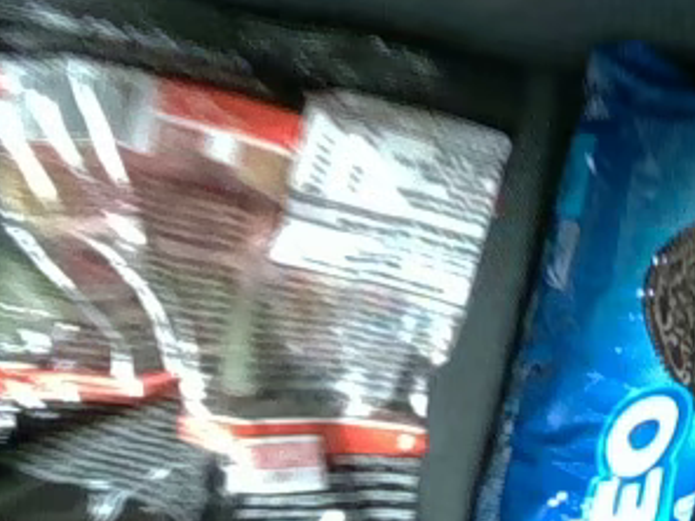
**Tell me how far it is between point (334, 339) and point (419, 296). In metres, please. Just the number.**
0.022

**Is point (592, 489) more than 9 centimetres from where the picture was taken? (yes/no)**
Yes

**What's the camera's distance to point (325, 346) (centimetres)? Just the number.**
17.0

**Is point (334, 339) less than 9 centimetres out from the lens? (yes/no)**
No

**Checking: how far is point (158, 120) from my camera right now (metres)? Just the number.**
0.146

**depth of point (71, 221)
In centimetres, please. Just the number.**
14.8

